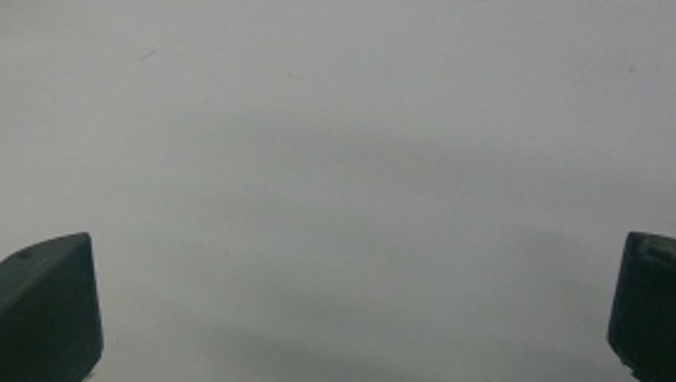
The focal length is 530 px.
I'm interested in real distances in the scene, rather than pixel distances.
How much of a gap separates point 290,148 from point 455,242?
0.171 ft

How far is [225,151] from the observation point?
151mm

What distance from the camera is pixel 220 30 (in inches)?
6.82

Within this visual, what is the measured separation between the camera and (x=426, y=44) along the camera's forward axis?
16.2cm

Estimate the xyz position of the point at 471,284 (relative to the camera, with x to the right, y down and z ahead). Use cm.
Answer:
(3.2, 2.2, 12.7)

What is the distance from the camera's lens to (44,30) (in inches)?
7.18

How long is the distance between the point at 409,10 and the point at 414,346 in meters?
0.104

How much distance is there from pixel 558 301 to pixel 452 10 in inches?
3.69

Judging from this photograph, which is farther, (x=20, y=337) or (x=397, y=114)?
(x=397, y=114)

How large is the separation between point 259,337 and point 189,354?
0.018 meters

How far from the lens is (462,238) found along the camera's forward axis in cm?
13.3

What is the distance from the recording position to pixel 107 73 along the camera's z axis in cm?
16.9

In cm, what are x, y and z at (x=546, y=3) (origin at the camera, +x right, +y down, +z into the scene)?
(6.3, -5.6, 16.5)

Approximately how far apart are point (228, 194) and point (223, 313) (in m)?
0.033

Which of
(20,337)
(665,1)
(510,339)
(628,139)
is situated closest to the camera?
(20,337)

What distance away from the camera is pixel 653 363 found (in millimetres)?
84

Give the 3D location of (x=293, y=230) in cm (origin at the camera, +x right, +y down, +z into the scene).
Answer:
(-1.2, 1.1, 13.7)

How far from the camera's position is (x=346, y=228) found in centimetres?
13.6

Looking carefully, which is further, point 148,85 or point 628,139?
point 148,85

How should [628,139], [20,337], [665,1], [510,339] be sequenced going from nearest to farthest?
[20,337] → [510,339] → [628,139] → [665,1]

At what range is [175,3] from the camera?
181 millimetres

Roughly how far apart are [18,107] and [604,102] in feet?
0.584
